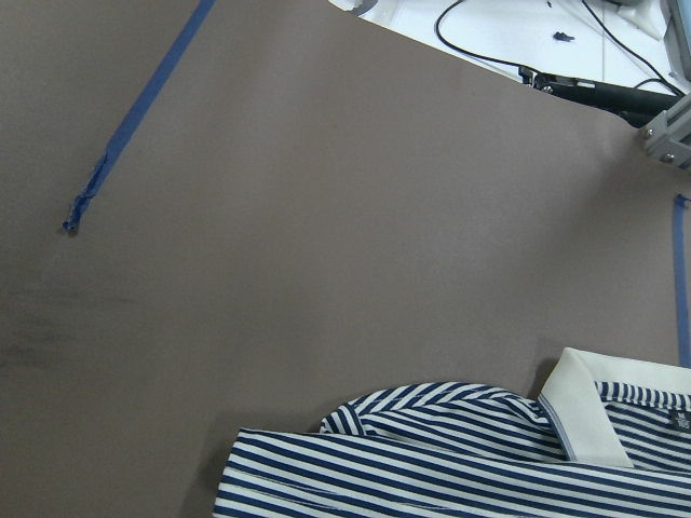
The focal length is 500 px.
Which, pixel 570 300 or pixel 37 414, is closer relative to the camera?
pixel 37 414

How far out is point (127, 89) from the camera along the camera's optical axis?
1.069 feet

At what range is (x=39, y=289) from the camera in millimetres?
261

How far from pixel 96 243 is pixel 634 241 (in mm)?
366

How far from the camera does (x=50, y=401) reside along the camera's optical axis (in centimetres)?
24.1

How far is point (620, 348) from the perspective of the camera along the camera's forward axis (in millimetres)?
333

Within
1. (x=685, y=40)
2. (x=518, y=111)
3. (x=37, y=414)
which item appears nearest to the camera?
(x=37, y=414)

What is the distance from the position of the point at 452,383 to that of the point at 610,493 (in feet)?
0.33

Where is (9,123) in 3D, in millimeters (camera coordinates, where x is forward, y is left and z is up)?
(296, 200, 82)

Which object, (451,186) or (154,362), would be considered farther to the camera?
(451,186)

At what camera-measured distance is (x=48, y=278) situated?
26.5cm

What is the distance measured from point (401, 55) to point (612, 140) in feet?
0.62

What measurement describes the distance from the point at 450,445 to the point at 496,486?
30 millimetres

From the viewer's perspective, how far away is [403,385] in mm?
288

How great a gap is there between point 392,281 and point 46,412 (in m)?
0.20

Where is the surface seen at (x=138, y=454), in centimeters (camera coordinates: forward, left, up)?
(24.0, 9.9, -9.3)

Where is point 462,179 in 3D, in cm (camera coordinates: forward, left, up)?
(36.1, -8.4, 5.9)

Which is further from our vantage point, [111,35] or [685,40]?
[685,40]

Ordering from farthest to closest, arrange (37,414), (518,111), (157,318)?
(518,111)
(157,318)
(37,414)

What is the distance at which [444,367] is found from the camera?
0.30m

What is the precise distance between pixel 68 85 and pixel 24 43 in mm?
44

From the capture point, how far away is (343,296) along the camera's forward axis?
301 mm

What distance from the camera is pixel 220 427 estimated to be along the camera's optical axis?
25.5cm
